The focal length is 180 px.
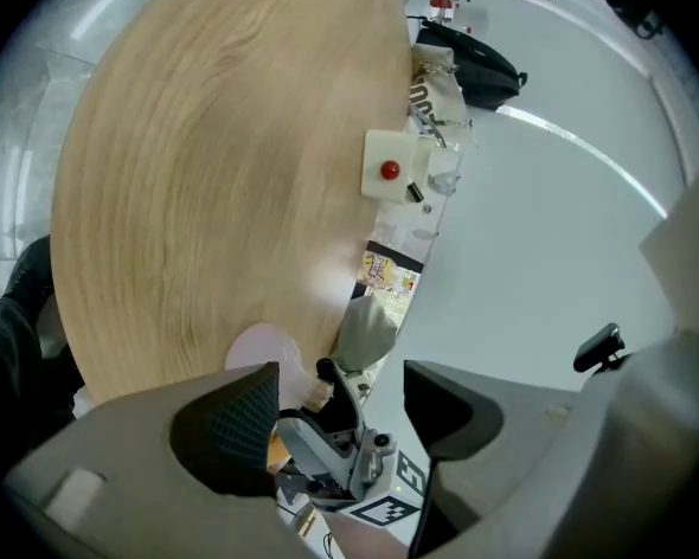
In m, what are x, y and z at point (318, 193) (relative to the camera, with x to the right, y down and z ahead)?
(-0.037, -0.102, 0.199)

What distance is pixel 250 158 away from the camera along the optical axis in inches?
4.12

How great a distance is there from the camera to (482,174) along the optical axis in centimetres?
54.0

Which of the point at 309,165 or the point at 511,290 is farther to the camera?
the point at 511,290

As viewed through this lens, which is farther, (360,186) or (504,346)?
(504,346)

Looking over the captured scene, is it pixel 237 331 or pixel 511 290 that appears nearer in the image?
pixel 237 331

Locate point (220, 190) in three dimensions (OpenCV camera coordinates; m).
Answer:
(-0.085, -0.059, 0.096)

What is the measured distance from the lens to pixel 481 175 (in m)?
0.542

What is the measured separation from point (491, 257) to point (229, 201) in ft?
2.422

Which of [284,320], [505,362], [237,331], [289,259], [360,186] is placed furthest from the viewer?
[505,362]

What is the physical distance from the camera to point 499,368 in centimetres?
52.7

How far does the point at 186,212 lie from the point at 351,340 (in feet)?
1.674

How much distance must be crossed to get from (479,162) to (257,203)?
0.825m

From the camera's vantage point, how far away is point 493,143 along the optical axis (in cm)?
51.1

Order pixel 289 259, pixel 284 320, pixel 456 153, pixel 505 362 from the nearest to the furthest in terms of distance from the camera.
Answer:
pixel 289 259, pixel 284 320, pixel 456 153, pixel 505 362

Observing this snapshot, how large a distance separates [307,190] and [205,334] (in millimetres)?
170

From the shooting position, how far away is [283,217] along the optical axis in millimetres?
163

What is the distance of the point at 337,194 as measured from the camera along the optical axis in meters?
0.240

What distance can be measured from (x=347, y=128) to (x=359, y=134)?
0.042 m

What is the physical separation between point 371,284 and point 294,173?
0.433 m

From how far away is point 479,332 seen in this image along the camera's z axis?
559 millimetres

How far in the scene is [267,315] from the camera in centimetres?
19.3

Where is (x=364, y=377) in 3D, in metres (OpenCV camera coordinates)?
(0.059, 0.388, 0.660)
